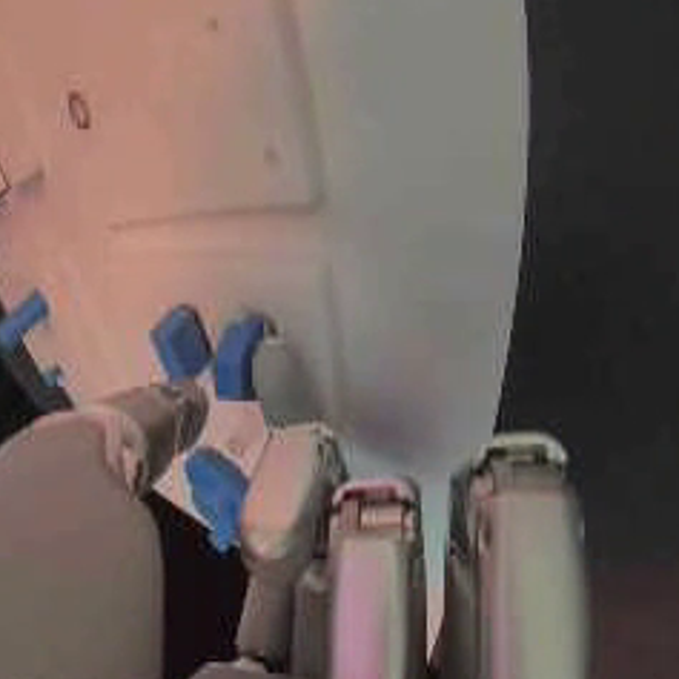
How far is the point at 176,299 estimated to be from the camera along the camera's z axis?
160 mm

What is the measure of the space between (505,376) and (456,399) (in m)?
0.017

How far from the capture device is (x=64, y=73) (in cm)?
11.8

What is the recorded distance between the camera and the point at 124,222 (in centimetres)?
14.8

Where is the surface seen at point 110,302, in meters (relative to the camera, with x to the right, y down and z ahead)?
(-0.119, -0.020, 0.185)

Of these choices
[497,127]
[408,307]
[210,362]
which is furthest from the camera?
[210,362]

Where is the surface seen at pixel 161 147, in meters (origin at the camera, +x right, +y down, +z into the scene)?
(-0.056, -0.055, 0.121)

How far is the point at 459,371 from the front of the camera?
0.122 m

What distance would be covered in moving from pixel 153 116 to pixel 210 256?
4.5cm

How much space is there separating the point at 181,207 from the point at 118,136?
3.4 cm

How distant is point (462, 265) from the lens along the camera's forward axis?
0.106m

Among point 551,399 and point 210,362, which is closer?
point 551,399

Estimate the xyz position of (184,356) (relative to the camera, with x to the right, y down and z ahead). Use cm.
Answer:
(-6.2, 0.4, 15.1)

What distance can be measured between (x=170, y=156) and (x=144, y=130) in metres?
0.013

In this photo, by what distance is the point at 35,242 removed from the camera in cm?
19.3

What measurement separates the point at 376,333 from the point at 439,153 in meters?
0.050

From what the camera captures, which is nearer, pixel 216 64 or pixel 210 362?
pixel 216 64

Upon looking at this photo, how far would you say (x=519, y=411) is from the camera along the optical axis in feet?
0.390

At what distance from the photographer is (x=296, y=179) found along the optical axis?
0.110 metres

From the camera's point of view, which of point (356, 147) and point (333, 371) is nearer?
point (356, 147)

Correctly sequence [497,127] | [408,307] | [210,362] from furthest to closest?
[210,362] → [408,307] → [497,127]

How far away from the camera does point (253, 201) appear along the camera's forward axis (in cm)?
11.9

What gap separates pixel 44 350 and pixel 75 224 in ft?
0.553
